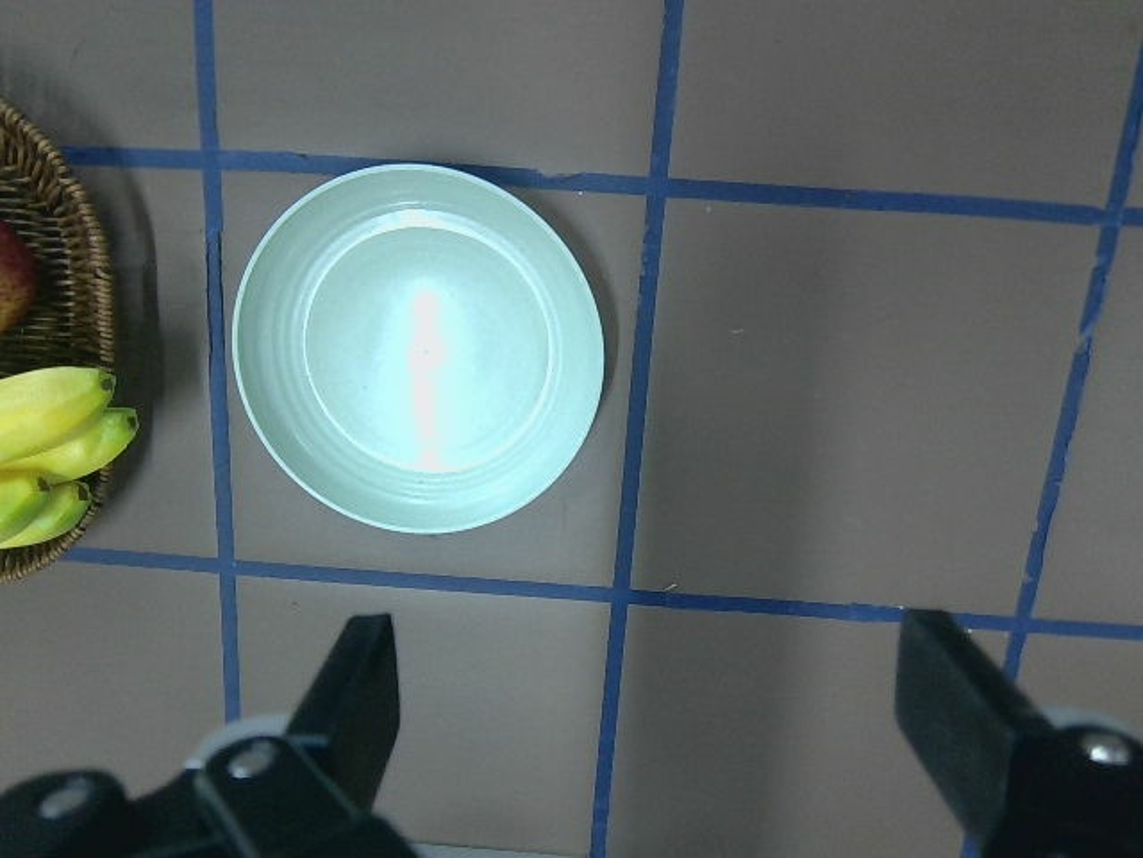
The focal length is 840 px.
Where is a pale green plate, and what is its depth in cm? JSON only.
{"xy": [418, 340], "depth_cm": 45.8}
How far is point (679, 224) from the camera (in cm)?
44.4
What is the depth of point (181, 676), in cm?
52.5
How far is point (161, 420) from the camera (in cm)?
48.2
